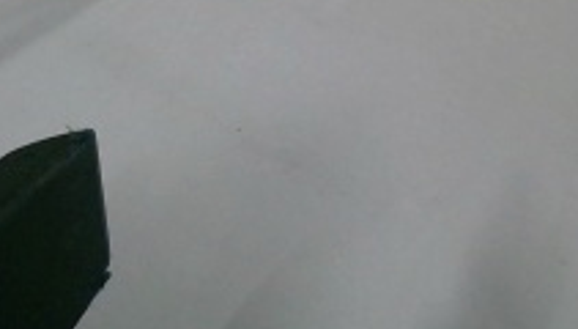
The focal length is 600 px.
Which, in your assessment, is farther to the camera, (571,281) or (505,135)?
(505,135)

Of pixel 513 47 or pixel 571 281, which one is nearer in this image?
pixel 571 281

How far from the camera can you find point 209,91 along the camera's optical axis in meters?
0.172

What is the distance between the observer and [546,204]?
15.5cm

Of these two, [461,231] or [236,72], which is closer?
[461,231]

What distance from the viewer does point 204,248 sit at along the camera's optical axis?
0.469 ft

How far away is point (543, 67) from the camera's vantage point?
18.6 centimetres

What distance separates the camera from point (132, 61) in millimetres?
176

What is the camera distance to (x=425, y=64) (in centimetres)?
18.4

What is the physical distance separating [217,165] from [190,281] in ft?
0.104

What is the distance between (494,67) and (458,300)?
83 mm

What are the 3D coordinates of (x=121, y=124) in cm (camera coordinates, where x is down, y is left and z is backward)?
(-1.1, 4.4, -16.3)

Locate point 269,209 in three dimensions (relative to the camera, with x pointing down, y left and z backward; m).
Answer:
(0.011, 0.004, -0.150)

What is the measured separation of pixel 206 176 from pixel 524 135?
9.1 cm

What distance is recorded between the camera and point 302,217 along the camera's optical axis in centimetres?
14.9

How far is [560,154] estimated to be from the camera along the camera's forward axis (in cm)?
16.5

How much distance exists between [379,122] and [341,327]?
6.1cm

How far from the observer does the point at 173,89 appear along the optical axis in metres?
0.171

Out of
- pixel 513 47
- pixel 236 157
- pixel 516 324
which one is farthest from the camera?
pixel 513 47

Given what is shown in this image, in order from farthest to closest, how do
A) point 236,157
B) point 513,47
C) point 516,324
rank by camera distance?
point 513,47
point 236,157
point 516,324

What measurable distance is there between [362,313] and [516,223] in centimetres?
4.8

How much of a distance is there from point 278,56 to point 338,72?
0.019 meters

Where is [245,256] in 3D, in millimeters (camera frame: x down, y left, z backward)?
(21, 10, -142)
